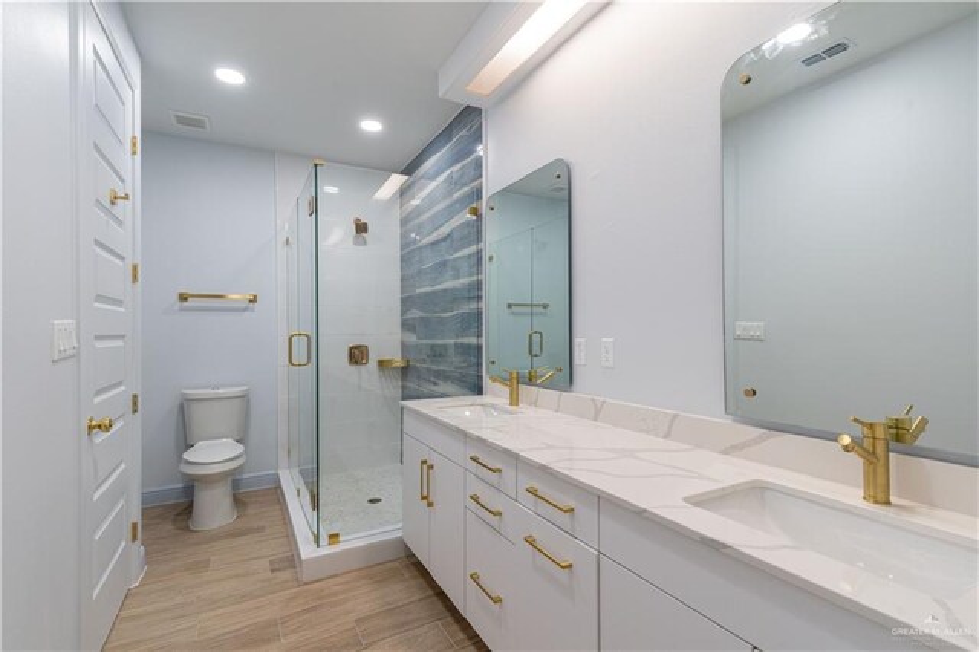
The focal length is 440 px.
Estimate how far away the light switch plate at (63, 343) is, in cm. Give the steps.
Edge pixels: (65, 319), (65, 359)
Actual size ≈ 11.8 cm
Size in the image = 359 - 319 = 40 px
Distance from the camera = focal length × actual size / size in the image = 440 × 11.8 / 40 = 129.8 cm
